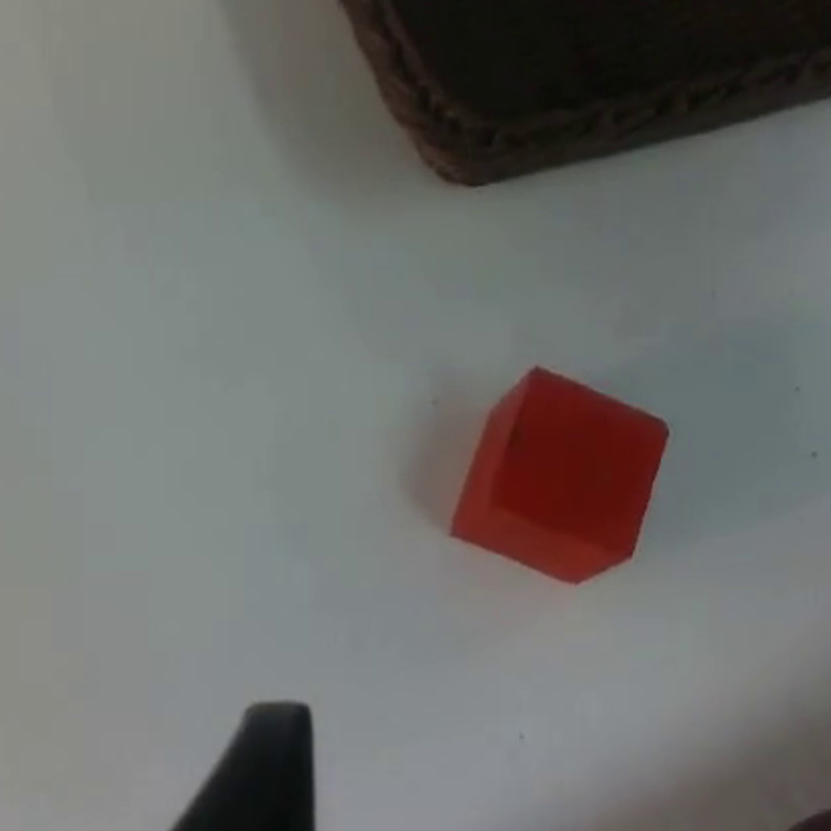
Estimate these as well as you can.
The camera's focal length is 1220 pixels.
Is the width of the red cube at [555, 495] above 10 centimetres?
Nope
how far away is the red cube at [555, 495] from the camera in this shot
15.1 inches
